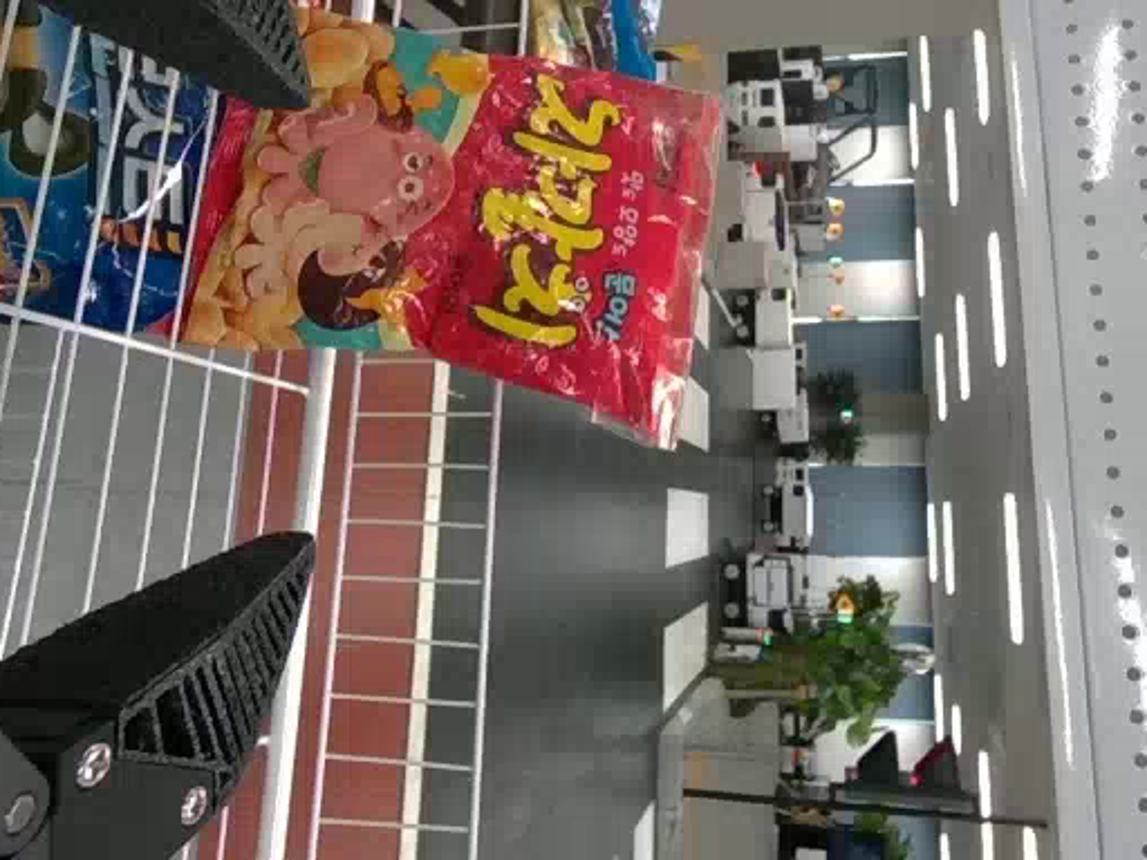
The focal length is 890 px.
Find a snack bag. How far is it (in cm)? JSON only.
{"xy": [496, 211], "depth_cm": 37.6}
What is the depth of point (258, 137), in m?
0.371
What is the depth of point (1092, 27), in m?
0.415
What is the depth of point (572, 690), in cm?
381.1
